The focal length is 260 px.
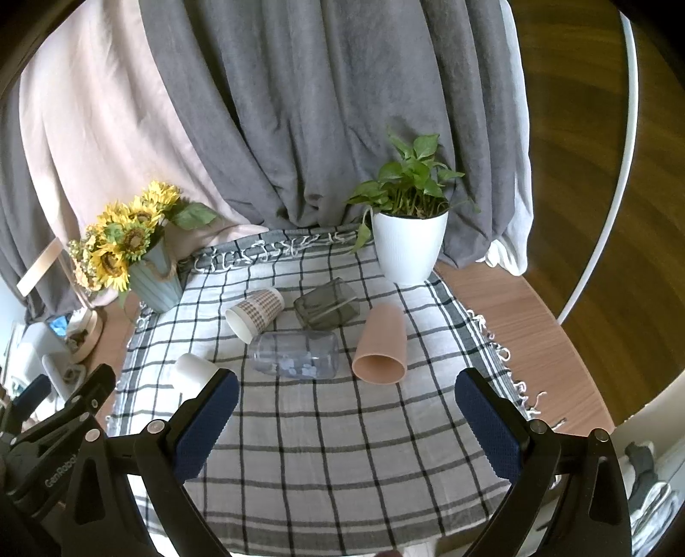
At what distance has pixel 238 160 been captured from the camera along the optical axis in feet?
1.45

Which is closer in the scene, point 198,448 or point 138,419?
point 198,448

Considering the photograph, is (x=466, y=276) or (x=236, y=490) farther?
(x=466, y=276)

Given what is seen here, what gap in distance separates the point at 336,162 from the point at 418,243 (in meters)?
0.22

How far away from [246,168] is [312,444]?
501mm

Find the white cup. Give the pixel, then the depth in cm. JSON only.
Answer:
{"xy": [192, 370], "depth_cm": 33.2}

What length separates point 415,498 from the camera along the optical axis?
24.1cm

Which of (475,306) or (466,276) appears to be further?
(466,276)

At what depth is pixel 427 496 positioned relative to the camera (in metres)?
0.24

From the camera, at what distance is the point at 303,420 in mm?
333

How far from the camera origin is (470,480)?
244mm

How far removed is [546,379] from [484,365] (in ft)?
0.40

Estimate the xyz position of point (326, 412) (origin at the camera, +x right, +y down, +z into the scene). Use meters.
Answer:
(-0.027, 0.164, 0.342)

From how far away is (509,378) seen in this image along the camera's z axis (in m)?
0.33

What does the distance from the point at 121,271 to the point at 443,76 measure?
0.66 m

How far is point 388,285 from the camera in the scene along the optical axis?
0.51 meters

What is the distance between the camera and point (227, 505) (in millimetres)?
239

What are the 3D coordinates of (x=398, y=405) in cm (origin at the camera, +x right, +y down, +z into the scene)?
(7.3, 15.4, 33.9)

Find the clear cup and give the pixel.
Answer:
[296,354]

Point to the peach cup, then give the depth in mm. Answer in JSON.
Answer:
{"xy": [380, 345], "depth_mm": 337}
